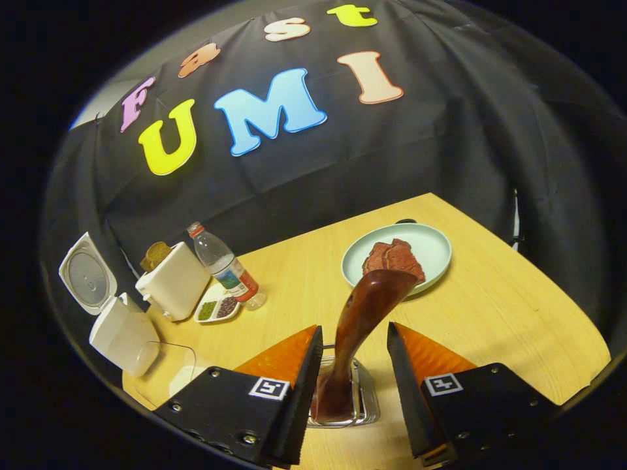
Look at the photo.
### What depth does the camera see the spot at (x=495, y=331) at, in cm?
15.5 cm

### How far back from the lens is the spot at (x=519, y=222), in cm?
45.0 cm

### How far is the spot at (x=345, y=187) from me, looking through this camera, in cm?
68.2 cm

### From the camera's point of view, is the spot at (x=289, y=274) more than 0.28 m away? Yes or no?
Yes

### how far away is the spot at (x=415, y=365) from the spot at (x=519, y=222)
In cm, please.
74.0 cm

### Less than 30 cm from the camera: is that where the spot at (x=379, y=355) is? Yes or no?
Yes

